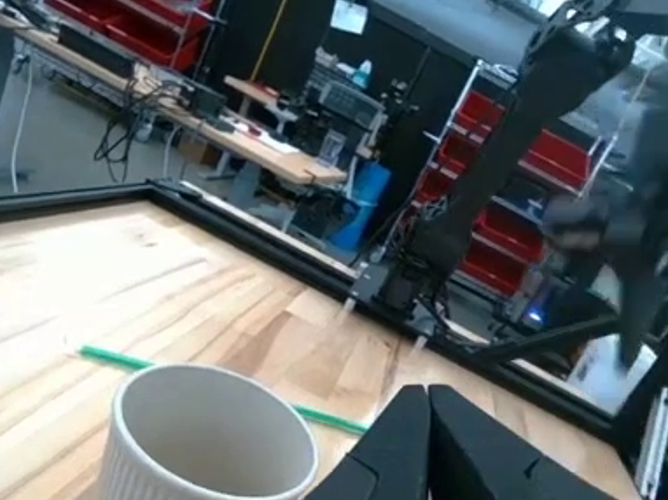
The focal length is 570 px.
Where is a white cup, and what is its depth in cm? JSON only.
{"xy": [208, 460], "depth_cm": 26.1}
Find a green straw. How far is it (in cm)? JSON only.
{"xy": [97, 354], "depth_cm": 41.4}
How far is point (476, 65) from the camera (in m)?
3.921
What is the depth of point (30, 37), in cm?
197.3
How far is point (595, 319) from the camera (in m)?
0.732
